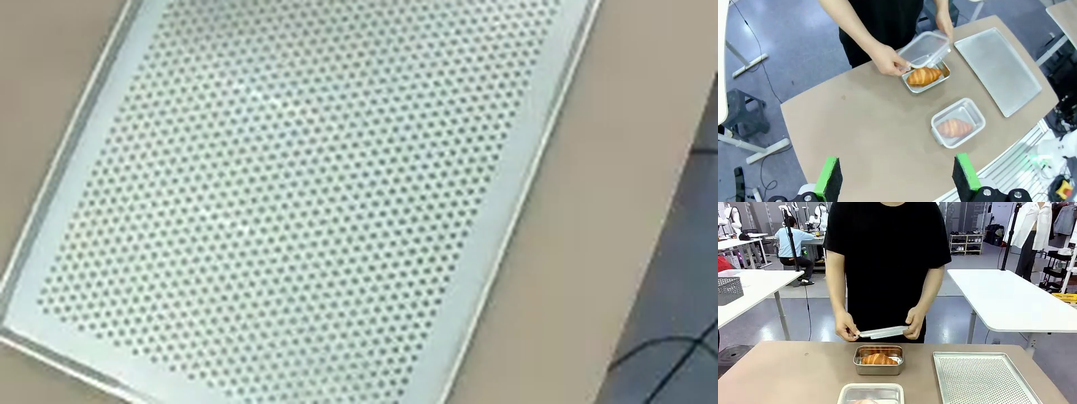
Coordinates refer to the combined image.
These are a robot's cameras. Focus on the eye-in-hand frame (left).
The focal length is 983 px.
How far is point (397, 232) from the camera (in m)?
0.654
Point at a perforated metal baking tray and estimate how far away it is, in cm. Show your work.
Position in the image: (299, 156)
Edge pixels: (95, 73), (506, 241)
Apparent span = sqrt((506 - 95)^2 + (241 - 73)^2) = 444 px
Real span: about 30.8 cm
Distance = focal length * real span / apparent span = 983 * 30.8 / 444 = 68.2 cm
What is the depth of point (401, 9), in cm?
67.2
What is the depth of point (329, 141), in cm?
66.4
